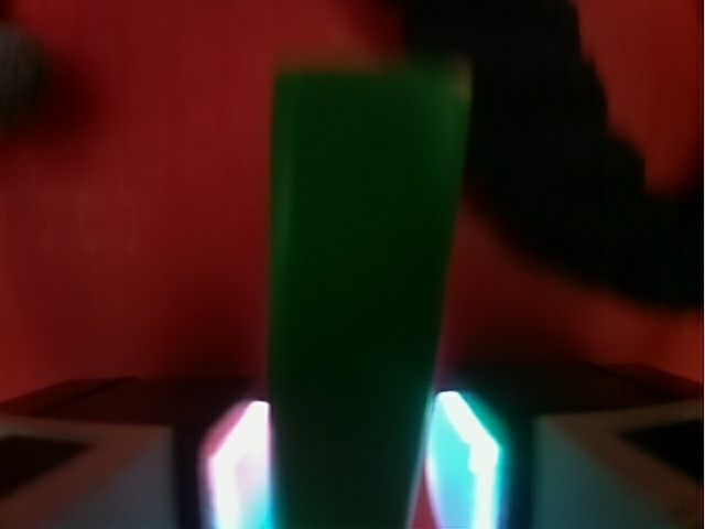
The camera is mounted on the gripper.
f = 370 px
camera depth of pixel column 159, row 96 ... 2.5 in.
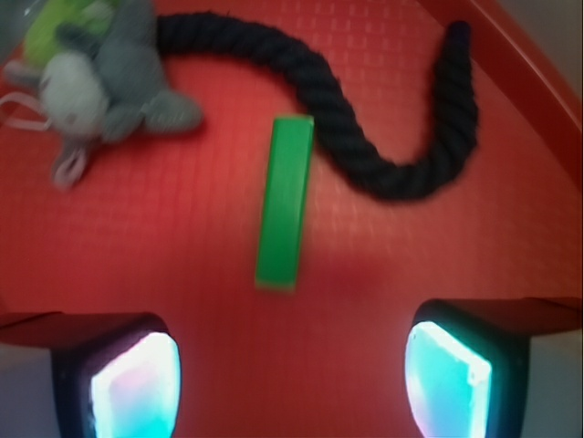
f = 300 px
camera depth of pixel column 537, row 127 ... 5.0 in.
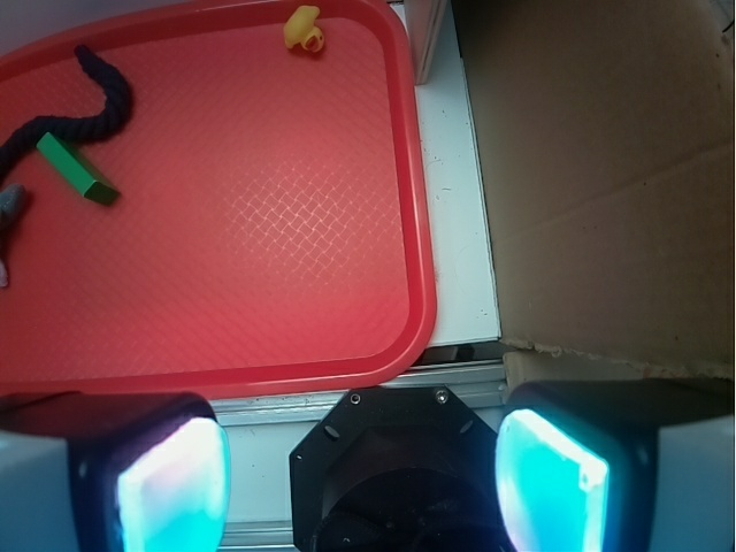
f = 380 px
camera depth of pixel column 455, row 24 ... 11.3 in.
